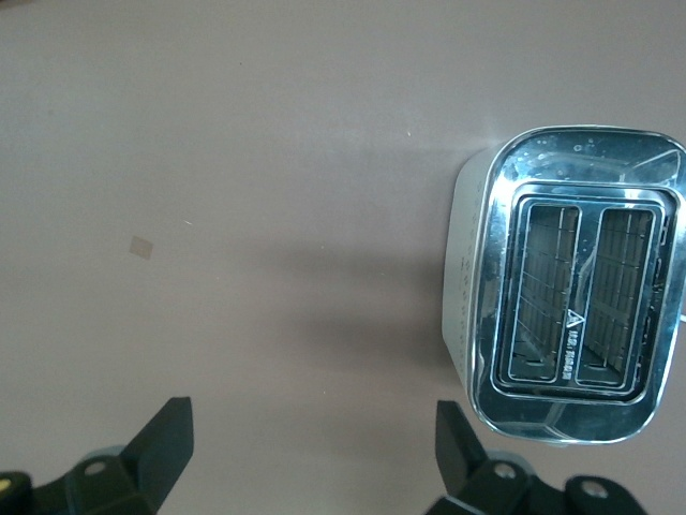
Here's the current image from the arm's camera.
What is the distance between point (437,255) and the toaster at pixel (575,290), measured point to point? Answer in a sentence.
Answer:
The toaster at pixel (575,290) lies at a distance from point (437,255) of about 19.9 cm.
farther from camera: point (450,129) or the toaster at pixel (575,290)? Answer in a sentence.
Answer:
Comparing the toaster at pixel (575,290) and point (450,129), the more distant object is point (450,129).
Please tell me the depth of point (437,255) as seen from the camera. Answer in a sentence.
Answer:
Seen from the camera, point (437,255) lies at a depth of 50.2 cm.
How far back from the lens is point (455,258)? Answer in a sentence.
Answer:
Looking through the camera, point (455,258) is about 42.1 cm away.
